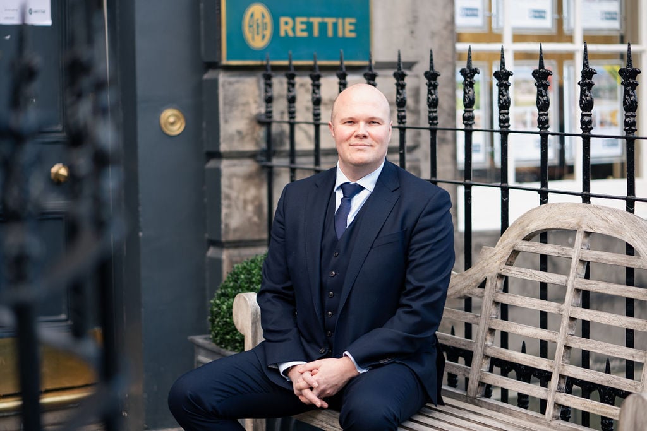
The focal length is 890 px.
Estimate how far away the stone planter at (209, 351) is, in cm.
467.8
